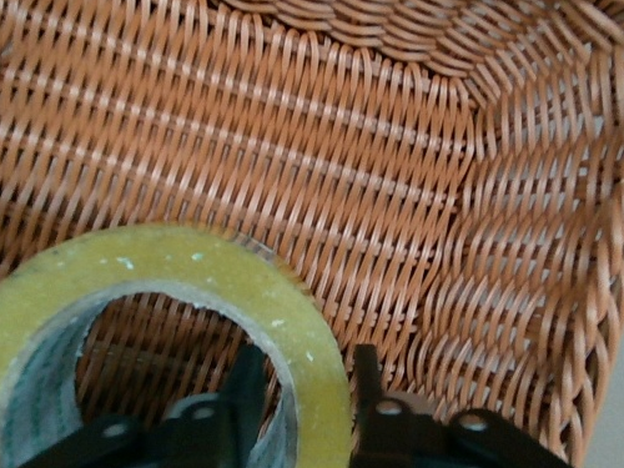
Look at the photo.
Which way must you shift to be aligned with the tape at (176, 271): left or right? left
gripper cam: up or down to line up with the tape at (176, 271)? up
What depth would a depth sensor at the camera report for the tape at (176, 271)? 12.5cm
